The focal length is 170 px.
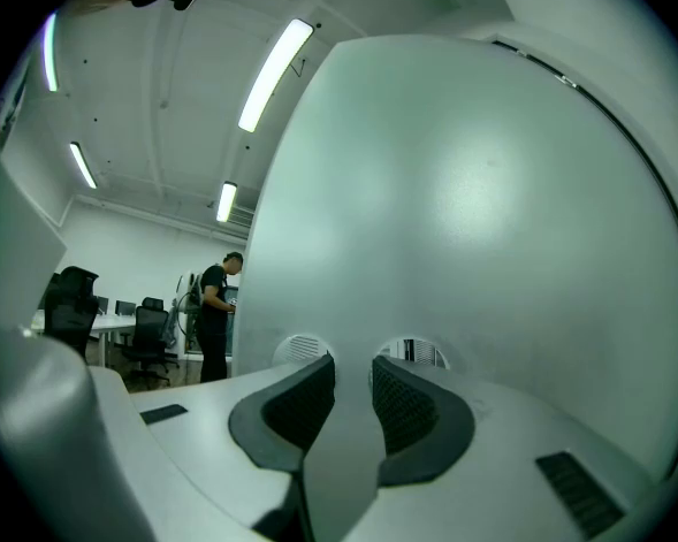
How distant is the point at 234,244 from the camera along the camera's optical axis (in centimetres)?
425.8

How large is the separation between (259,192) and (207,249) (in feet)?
6.681

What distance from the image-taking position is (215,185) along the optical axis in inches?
119.94

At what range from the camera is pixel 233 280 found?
4192mm

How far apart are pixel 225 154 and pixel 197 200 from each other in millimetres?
1665

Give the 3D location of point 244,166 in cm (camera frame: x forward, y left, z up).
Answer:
(272.8, 176.8, 192.6)

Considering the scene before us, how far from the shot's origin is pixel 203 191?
123.81 inches

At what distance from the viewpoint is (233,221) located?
3.772 metres

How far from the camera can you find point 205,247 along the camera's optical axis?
3.854 m

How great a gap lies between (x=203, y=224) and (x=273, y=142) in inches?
122.54

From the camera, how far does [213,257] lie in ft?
12.877

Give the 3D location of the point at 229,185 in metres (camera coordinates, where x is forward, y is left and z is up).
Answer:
(2.175, 1.612, 1.235)

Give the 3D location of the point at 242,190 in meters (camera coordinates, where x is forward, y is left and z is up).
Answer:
(3.317, 2.108, 1.731)

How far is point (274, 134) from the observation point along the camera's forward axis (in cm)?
215.9

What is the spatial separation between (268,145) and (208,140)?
1.038 m

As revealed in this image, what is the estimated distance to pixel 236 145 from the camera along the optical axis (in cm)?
224.4
